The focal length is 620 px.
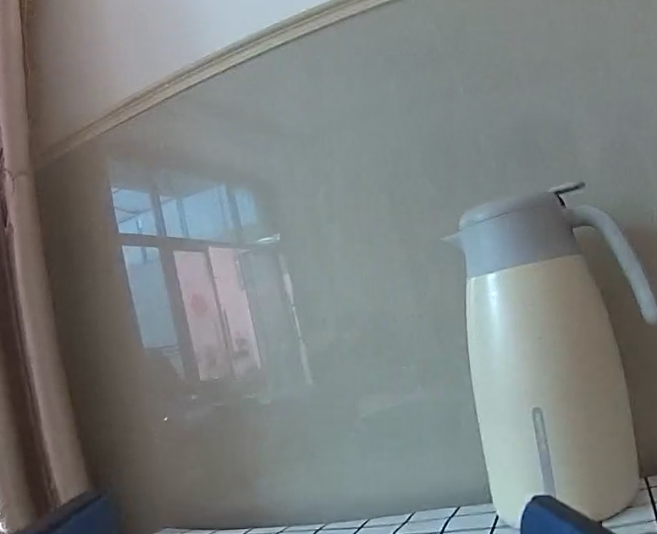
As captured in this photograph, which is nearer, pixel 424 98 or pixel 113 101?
pixel 424 98

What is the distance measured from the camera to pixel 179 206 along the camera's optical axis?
745mm

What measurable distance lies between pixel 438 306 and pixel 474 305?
115 mm

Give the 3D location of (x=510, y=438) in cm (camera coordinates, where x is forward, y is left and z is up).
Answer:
(46.0, -14.1, -13.0)

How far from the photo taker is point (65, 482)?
0.70 metres

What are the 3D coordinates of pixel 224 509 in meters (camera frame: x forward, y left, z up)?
(0.695, 0.122, -0.283)

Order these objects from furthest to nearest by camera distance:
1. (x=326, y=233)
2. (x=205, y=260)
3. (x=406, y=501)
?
(x=205, y=260), (x=326, y=233), (x=406, y=501)

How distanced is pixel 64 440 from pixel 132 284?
0.702 ft

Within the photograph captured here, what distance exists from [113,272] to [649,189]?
63.0 cm

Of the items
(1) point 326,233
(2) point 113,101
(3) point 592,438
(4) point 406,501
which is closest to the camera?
(3) point 592,438

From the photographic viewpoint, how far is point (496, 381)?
18.70 inches

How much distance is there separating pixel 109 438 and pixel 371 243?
43.1cm

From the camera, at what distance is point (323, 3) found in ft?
2.25

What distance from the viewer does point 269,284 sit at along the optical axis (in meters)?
0.69

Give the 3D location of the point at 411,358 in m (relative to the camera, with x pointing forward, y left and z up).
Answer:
(0.621, -0.082, -0.090)

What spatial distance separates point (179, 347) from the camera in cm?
73.3

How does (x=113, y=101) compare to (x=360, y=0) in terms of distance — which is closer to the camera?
(x=360, y=0)

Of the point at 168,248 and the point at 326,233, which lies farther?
the point at 168,248

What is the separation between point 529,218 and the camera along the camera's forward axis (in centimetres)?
47.6

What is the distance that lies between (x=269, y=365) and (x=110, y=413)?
0.820ft

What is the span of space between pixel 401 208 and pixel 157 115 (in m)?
0.35

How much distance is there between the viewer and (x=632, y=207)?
0.54m

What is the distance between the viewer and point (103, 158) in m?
0.80
